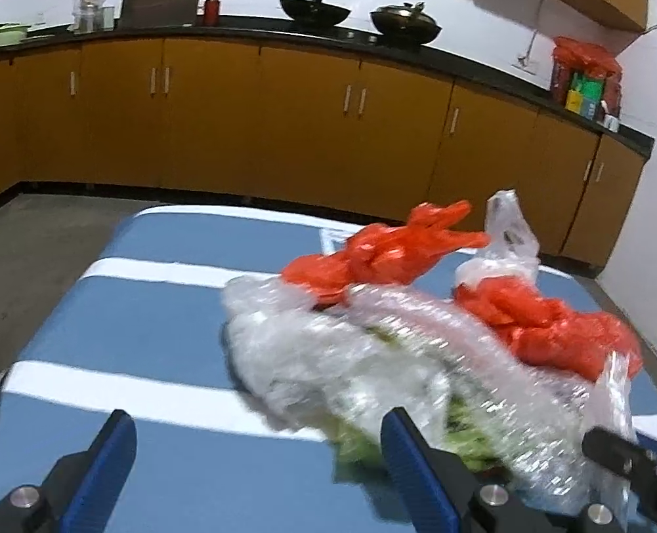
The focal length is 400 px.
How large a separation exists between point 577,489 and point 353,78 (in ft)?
5.04

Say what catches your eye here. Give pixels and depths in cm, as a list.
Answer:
- striped table (157, 476): 15.7 cm

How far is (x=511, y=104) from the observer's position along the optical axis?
1487 mm

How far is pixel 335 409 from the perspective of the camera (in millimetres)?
187

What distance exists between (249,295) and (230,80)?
56.70 inches

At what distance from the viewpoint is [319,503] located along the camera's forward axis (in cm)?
16.4

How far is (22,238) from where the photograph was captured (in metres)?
1.23

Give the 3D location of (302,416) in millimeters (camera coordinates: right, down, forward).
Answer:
(-12, 78, 201)

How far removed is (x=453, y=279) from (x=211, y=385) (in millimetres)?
266

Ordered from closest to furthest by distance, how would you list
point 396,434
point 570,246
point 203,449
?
point 396,434 → point 203,449 → point 570,246

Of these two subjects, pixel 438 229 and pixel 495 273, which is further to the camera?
pixel 495 273

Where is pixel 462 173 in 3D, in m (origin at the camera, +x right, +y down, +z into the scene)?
(0.581, -0.405, 1.640)

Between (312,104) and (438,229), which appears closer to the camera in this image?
(438,229)

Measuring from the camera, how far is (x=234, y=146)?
5.100 ft

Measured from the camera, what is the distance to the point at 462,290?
27.2cm

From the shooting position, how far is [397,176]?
164.8 cm

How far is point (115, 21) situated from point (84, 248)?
134.0 centimetres

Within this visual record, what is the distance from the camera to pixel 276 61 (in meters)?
1.40
